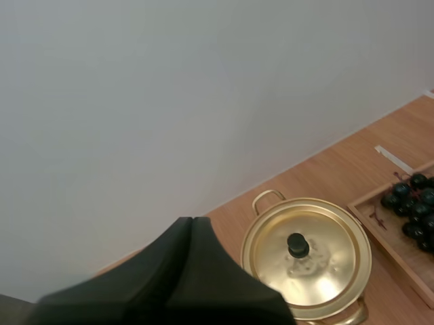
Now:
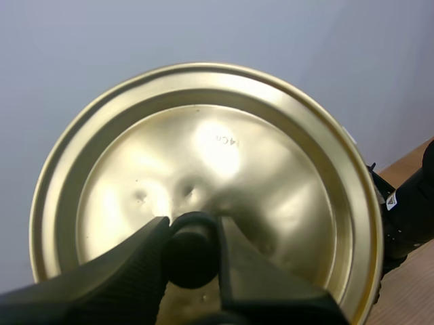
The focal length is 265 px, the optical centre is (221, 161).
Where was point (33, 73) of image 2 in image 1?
out of view
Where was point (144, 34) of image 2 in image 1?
out of view
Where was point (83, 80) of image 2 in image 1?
out of view
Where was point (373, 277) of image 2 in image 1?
moved
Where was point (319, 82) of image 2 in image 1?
out of view
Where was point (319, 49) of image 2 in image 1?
out of view
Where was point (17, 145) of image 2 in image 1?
out of view
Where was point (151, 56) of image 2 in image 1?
out of view
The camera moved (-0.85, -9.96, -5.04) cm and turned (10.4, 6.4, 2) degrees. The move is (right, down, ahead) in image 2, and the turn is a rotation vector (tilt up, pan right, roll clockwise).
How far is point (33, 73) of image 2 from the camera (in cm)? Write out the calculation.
Match in image 1: out of view, so can't triangulate
Depth by eye ≈ 29.5 cm
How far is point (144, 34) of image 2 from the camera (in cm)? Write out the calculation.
Match in image 1: out of view, so can't triangulate
Depth by eye ≈ 32.4 cm
